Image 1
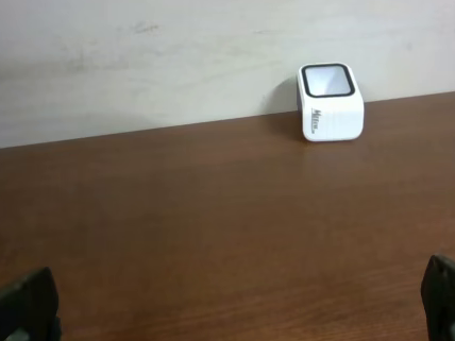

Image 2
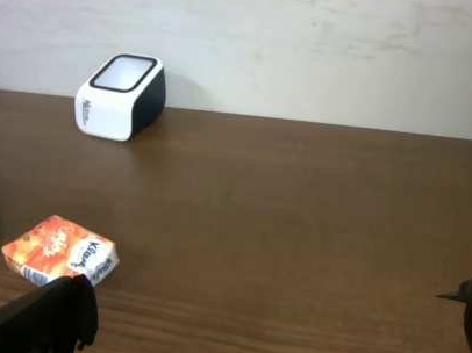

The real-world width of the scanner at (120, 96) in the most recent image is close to 127 mm.
